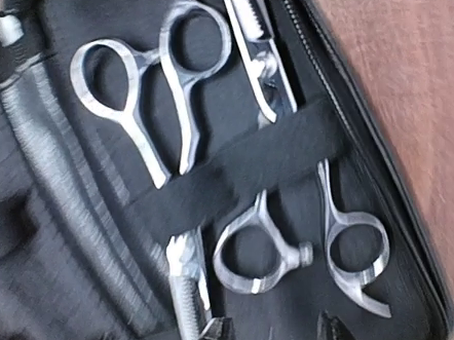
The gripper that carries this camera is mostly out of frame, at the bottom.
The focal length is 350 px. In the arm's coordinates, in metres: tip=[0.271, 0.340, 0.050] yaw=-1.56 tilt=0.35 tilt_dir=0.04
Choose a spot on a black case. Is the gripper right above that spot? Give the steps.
Black case: pixel (53, 220)
Going straight down, the gripper lands at: (276, 292)
Gap right in the image ≈ -0.085 m
Gap up in the image ≈ 0.027 m
Image right, in the arm's axes = (cos(yaw), sin(yaw)) = (cos(-1.56), sin(-1.56)) = (0.011, -1.000)
Image up, in the arm's axes = (-sin(yaw), cos(yaw)) = (1.000, 0.011)
Move = gap right × image right + gap up × image up = -0.085 × (0.011, -1.000) + 0.027 × (1.000, 0.011) = (0.026, 0.085) m
New position = tip + move = (0.271, 0.340) + (0.026, 0.085) = (0.297, 0.425) m
Length of the move = √(0.026² + 0.085²) = 0.089 m
Lined up (within 0.02 m)? 0.089 ≥ 0.02, so no
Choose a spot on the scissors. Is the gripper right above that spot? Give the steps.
Scissors: pixel (181, 79)
Going straight down, the gripper lands at: (276, 292)
Gap right in the image ≈ -0.029 m
Gap up in the image ≈ 0.075 m
Image right, in the arm's axes = (cos(yaw), sin(yaw)) = (cos(-1.56), sin(-1.56)) = (0.011, -1.000)
Image up, in the arm's axes = (-sin(yaw), cos(yaw)) = (1.000, 0.011)
Move = gap right × image right + gap up × image up = -0.029 × (0.011, -1.000) + 0.075 × (1.000, 0.011) = (0.075, 0.030) m
New position = tip + move = (0.271, 0.340) + (0.075, 0.030) = (0.346, 0.370) m
Length of the move = √(0.075² + 0.030²) = 0.081 m
Lined up (within 0.02 m)? 0.081 ≥ 0.02, so no
